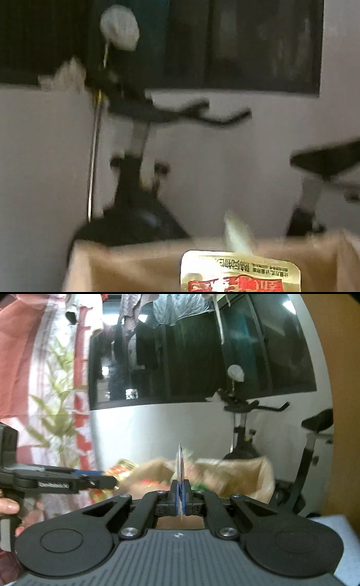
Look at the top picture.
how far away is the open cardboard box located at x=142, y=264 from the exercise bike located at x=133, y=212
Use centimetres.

Just about 90.6 centimetres.

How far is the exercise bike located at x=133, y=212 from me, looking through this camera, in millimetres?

Roughly 1271 millimetres from the viewpoint.

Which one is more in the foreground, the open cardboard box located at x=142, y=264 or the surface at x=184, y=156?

It's the open cardboard box located at x=142, y=264.

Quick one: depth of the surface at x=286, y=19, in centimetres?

That's 136.6 centimetres.

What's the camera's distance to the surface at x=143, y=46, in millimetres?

Looks like 1723 millimetres.

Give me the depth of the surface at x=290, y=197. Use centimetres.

It's roughly 128.4 centimetres from the lens.

